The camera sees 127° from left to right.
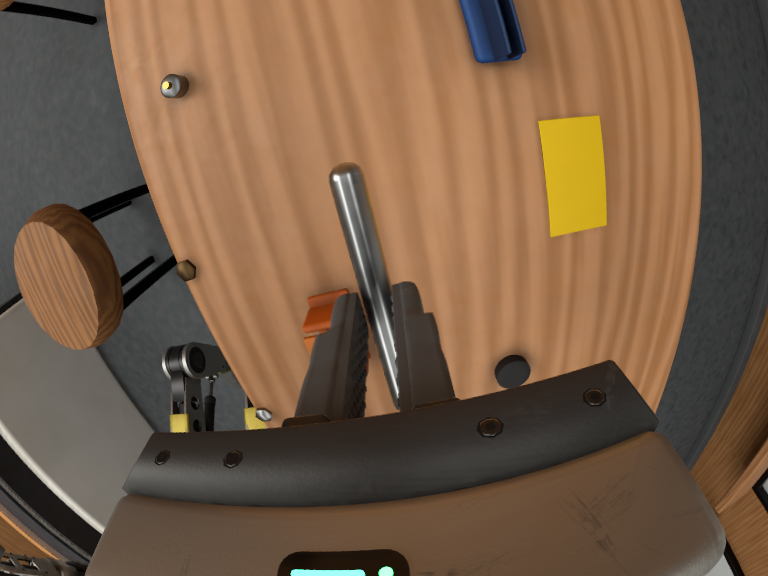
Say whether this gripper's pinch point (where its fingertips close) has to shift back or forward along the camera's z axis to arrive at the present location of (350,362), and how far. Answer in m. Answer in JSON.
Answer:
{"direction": "back", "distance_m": 0.046}

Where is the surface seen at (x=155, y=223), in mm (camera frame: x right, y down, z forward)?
(-832, -235, 1058)

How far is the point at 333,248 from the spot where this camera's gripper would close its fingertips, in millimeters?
223

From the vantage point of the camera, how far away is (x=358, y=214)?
0.131m

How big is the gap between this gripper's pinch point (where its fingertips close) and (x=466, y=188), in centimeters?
23.1

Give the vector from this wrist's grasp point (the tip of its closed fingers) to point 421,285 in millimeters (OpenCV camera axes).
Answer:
(44, -11, 231)

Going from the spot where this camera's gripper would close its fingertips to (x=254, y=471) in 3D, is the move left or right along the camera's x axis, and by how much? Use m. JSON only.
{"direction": "left", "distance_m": 0.023}

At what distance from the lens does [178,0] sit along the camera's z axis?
231 millimetres

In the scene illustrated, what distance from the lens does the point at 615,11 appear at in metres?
0.237

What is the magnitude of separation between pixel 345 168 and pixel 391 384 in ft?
0.342

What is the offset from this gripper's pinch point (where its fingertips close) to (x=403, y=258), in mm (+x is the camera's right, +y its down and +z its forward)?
(23, -40, 217)

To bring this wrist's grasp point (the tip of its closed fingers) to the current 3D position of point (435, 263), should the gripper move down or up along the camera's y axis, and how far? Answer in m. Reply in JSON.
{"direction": "up", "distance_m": 0.035}

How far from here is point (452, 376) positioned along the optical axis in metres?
0.444

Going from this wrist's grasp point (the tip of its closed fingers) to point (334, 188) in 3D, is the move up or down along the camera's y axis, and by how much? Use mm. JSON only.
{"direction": "up", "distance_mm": 46}

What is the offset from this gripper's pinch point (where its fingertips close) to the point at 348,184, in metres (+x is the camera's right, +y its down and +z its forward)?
(-0.011, -0.047, -0.027)

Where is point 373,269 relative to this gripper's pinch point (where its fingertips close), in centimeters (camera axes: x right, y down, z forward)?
(-0.2, -1.6, -1.2)

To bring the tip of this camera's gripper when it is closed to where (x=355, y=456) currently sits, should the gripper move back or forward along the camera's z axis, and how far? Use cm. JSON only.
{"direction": "back", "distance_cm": 9.6}

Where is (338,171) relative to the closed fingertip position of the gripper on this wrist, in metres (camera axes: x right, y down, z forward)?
(-0.015, -0.052, -0.028)
